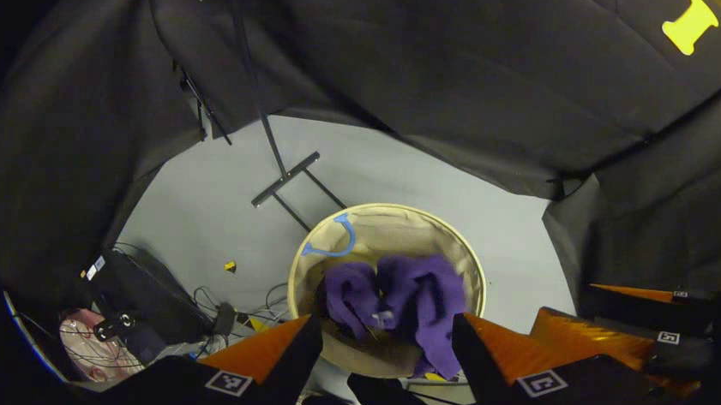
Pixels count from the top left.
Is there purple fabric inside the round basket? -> Yes, there is.
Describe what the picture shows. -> A view from above shows a round, cream-coloured basket holding purple fabric, with dark sheeting around it and orange and black gripper parts along the bottom edge.
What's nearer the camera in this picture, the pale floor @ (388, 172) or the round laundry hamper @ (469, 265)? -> round laundry hamper
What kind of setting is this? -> It is an indoor area with a plain grey floor, surrounded by black sheeting.
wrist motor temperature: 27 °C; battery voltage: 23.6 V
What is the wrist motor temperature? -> The wrist motor temperature is 27 °C.
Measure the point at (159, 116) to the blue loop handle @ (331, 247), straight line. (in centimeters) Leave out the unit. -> 100.2
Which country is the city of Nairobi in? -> Nairobi is in Kenya.
